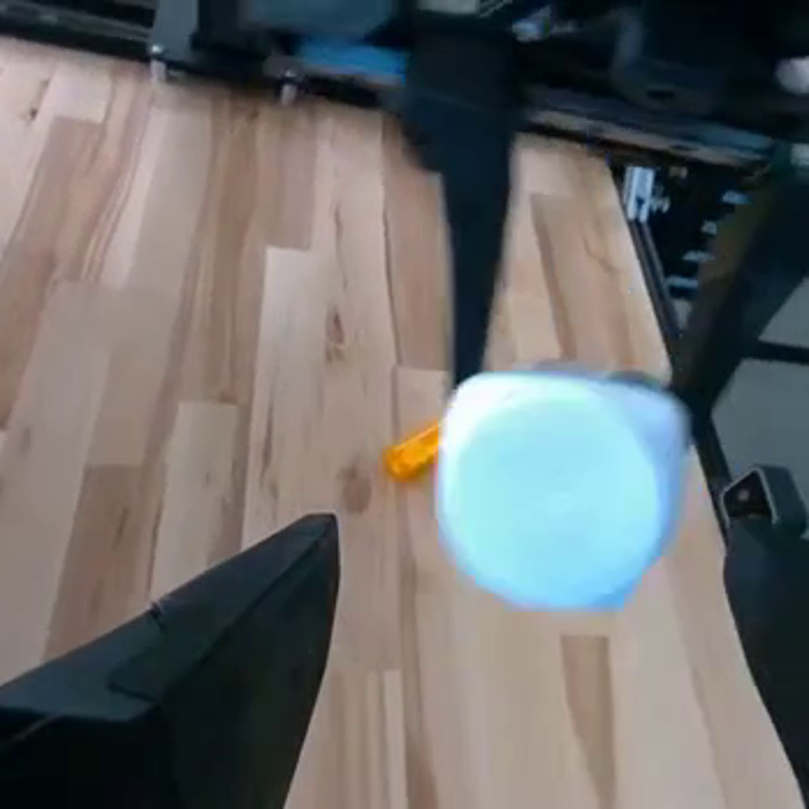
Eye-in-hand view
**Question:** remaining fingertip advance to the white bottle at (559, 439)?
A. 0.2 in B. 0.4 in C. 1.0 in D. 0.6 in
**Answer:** C.

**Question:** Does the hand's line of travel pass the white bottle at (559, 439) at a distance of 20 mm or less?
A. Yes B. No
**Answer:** A.

